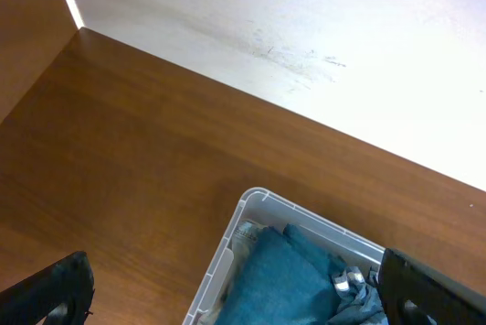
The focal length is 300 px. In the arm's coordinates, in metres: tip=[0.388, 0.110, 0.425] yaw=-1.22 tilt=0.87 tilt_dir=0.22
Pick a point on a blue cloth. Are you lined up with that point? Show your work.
Blue cloth: pixel (288, 279)
Going straight down, the gripper lands at: (197, 284)
Offset right in the picture: about 0.121 m
Offset up in the picture: about 0.006 m
Picture right, in the arm's axes = (cos(yaw), sin(yaw)) = (cos(-1.22), sin(-1.22)) = (0.344, -0.939)
Picture up, in the arm's axes = (-sin(yaw), cos(yaw)) = (0.939, 0.344)
Move = offset right * picture right + offset up * picture up = 0.121 * (0.344, -0.939) + 0.006 * (0.939, 0.344) = (0.047, -0.112) m
Target = tip + move = (0.388, 0.110) + (0.047, -0.112) = (0.435, -0.002) m
Length of the move = sqrt(0.047^2 + (-0.112)^2) = 0.121 m
Lined up (within 0.02 m)? 0.121 >= 0.02, so no
